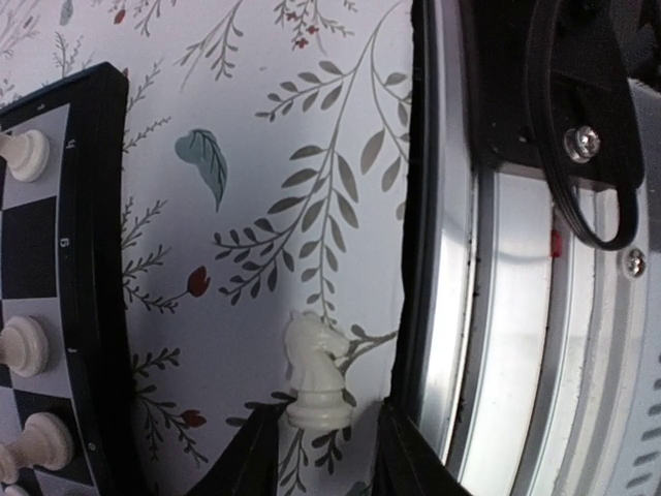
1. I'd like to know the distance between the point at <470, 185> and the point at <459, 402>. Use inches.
Best guess: 2.6 in.
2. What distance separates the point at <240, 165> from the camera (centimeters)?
Looks like 10.3 cm.
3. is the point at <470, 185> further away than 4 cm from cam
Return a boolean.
True
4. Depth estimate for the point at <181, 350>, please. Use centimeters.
Close to 9.8 cm.
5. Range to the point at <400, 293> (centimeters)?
About 9.8 cm from the camera.
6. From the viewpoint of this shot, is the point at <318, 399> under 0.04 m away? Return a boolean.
False
